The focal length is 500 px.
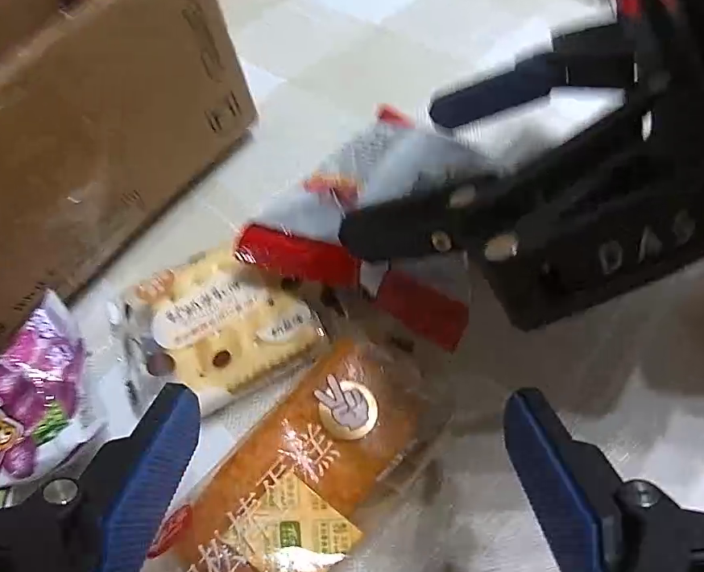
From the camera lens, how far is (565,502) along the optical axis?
0.079 metres

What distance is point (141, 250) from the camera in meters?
0.224

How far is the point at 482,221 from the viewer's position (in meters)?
0.130

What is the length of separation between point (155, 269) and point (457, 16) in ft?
0.872

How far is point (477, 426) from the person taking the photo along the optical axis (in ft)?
0.550

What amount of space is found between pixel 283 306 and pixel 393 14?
24.9 centimetres

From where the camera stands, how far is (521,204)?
127 mm

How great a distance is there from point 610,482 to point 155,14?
0.205 metres

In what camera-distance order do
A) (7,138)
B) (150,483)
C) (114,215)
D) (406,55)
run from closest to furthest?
1. (150,483)
2. (7,138)
3. (114,215)
4. (406,55)

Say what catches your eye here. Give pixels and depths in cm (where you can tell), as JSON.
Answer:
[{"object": "purple candy bag", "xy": [18, 415]}, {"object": "open cardboard box", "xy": [43, 142], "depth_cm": 15.1}, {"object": "yellow cracker pack", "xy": [228, 327], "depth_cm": 18.0}]

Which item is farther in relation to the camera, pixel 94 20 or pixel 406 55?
pixel 406 55

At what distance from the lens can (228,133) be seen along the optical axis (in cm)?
23.5

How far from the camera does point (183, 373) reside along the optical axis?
0.173 metres

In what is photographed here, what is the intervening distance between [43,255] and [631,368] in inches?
9.52

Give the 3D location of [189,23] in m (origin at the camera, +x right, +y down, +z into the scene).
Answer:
(-0.068, -0.107, 0.177)

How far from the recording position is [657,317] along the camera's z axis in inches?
7.03

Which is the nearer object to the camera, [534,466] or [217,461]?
[534,466]

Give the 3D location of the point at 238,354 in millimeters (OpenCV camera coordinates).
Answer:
(-41, 25, 176)
